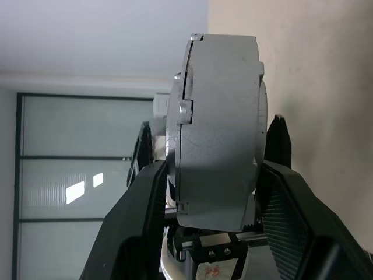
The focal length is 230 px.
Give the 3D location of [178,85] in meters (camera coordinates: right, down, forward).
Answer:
(-0.002, -0.020, 0.085)

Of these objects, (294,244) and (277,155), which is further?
(277,155)

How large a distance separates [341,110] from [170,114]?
0.153m

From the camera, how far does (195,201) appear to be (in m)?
0.088

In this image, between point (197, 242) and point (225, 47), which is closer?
point (225, 47)

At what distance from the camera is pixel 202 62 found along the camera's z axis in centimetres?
8.6

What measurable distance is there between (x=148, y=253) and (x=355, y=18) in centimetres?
20.6

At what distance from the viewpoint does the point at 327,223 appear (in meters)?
0.062

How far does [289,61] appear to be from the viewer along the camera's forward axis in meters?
0.246

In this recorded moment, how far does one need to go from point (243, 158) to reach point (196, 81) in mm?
32

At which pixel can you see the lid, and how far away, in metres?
[185, 111], 0.080 metres

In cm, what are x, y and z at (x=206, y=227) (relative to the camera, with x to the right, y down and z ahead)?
(0.9, 3.7, 9.7)

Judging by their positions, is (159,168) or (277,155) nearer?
(159,168)

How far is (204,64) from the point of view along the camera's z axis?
0.086 m

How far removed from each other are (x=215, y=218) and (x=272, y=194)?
26 millimetres

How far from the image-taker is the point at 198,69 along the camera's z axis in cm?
8.5

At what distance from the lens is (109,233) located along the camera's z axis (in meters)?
0.061

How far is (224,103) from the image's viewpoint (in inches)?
3.13
